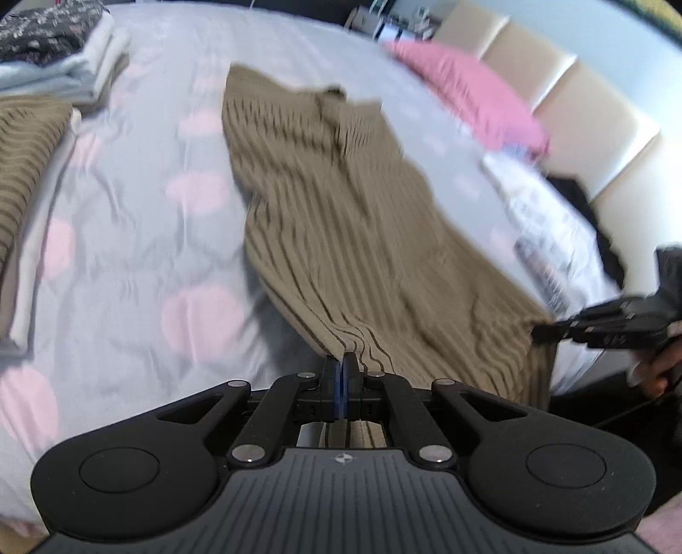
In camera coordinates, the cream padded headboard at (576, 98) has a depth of 0.750 m.
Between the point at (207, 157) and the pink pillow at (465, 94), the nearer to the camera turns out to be the point at (207, 157).
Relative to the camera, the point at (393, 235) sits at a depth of 0.335 m.
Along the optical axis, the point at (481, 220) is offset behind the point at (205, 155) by 0.185 m.
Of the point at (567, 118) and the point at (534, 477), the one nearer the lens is the point at (534, 477).
